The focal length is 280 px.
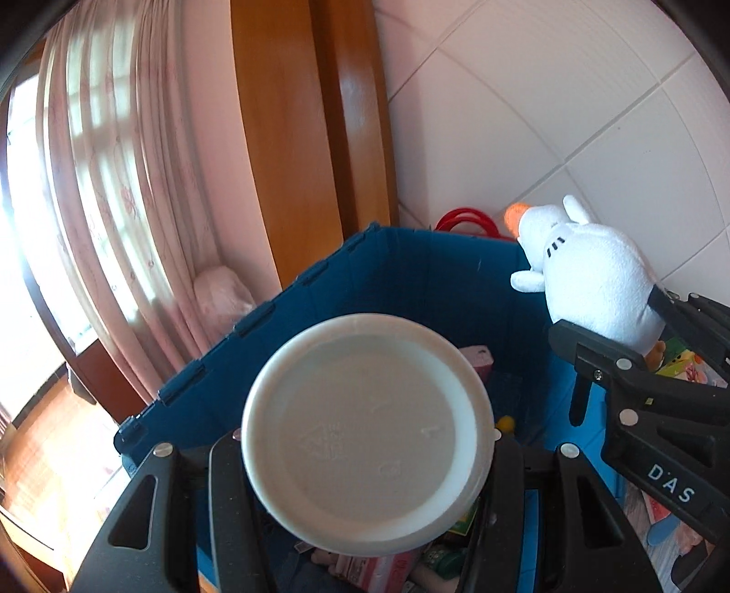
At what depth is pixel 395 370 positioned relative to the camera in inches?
2.85

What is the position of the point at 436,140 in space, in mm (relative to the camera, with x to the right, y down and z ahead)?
(176, -415, 592)

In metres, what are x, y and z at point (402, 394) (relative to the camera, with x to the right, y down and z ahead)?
(0.010, 0.023, 0.072)

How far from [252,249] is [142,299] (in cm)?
52.9

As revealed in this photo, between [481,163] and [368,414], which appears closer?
[368,414]

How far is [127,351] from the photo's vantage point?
2.805 feet

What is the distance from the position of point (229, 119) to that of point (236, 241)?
55.6 cm

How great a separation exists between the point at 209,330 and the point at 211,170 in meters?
0.706

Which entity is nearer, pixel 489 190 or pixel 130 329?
pixel 489 190

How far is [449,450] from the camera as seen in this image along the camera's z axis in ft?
0.220

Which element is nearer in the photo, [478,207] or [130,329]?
[478,207]

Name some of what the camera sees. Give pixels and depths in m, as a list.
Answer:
- lidded paper cup (367, 434): 0.070 m

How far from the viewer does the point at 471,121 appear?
1.713ft

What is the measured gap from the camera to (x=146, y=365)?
965 millimetres

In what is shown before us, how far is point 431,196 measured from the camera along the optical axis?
685mm

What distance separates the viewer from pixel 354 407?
7.1 cm

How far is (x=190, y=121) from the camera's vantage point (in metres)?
0.825
